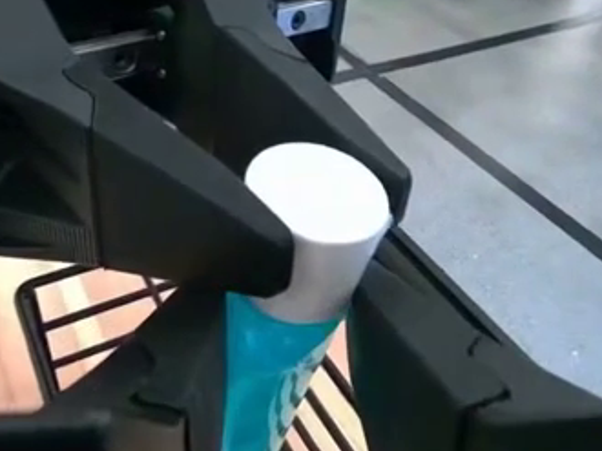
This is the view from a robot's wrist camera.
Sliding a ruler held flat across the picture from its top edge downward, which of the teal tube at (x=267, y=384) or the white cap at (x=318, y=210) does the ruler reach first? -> the white cap
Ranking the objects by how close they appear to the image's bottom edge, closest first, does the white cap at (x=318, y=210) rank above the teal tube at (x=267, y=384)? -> no
